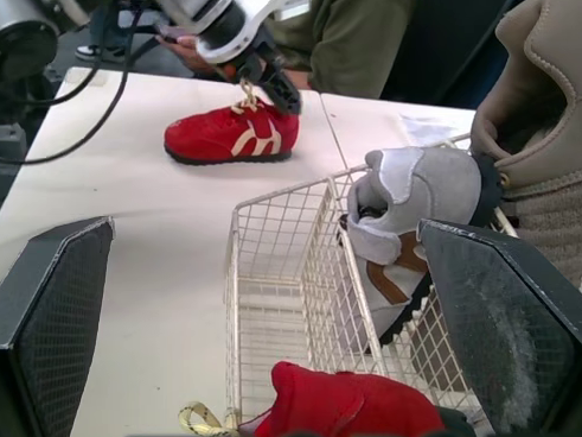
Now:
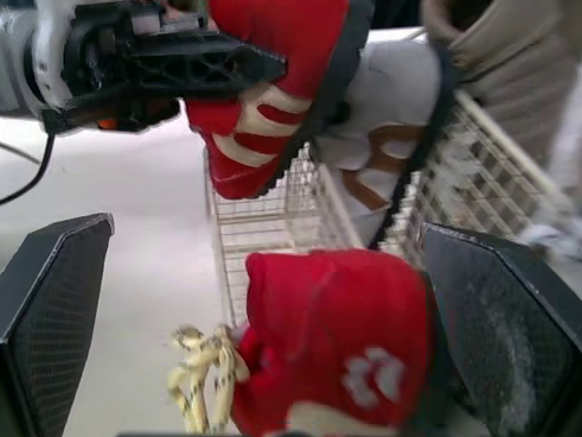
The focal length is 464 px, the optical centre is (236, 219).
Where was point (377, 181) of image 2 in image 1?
[401, 277]
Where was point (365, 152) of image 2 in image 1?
[395, 251]
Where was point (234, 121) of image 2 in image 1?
moved
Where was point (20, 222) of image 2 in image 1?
hidden
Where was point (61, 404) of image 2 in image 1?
on the gripper
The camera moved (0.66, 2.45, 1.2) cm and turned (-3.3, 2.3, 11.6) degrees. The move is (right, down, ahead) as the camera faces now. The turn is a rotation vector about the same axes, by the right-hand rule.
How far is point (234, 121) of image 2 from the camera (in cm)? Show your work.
In image 1: it moved, so can't triangulate
Estimated depth ≈ 21.1 cm
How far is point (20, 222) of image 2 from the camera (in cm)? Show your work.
In image 1: hidden, so can't triangulate
Estimated depth ≈ 40.0 cm
